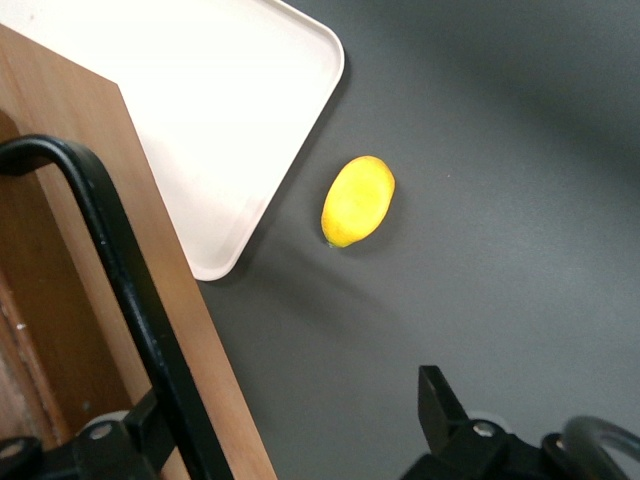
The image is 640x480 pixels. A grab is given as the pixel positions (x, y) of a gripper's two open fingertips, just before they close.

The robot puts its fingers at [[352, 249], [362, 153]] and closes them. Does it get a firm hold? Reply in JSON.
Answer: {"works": true}

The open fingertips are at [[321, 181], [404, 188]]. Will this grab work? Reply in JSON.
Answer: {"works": true}

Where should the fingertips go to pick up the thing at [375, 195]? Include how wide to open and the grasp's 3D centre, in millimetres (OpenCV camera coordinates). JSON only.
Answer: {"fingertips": [[322, 185], [392, 221]], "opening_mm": 74, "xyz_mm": [31, -35, 363]}

